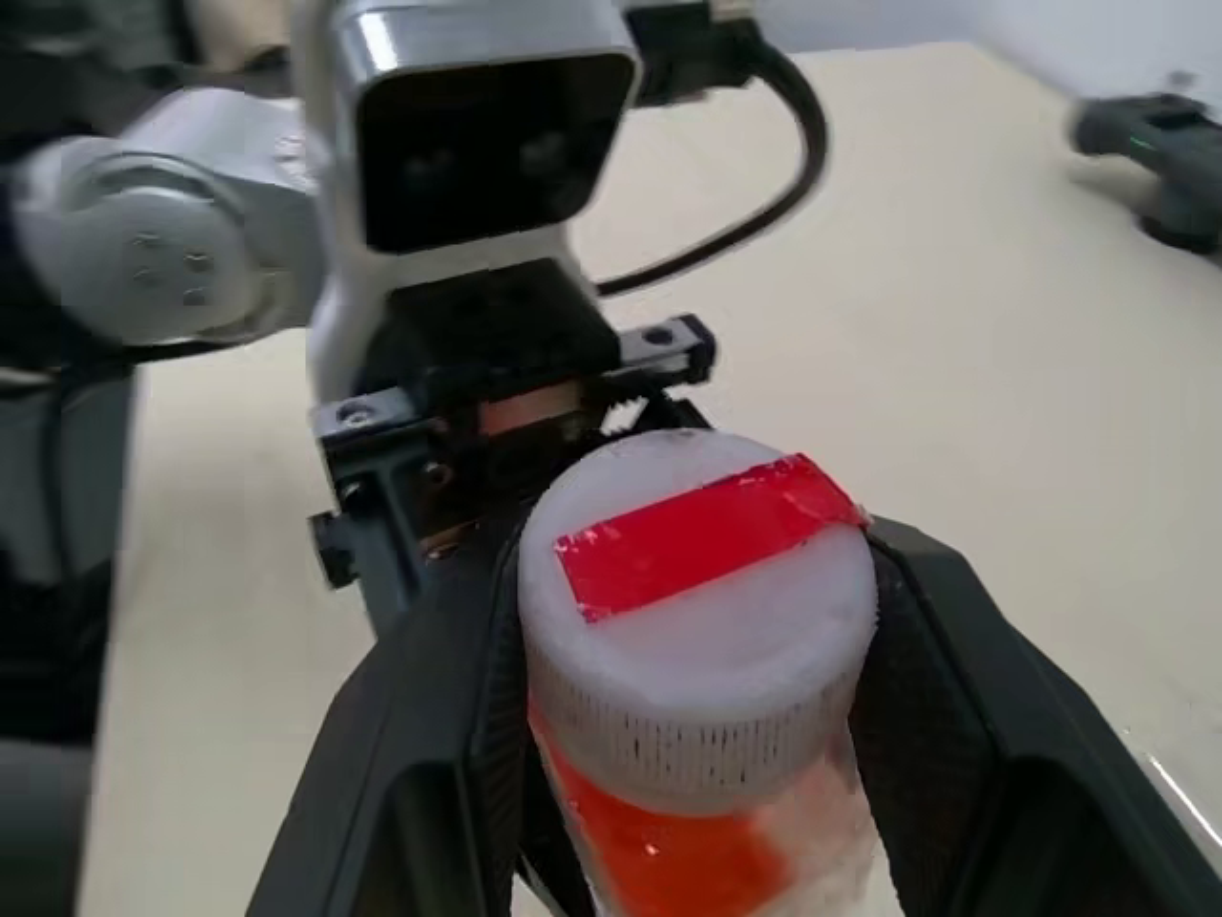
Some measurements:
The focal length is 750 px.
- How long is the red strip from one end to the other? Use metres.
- 0.031 m.
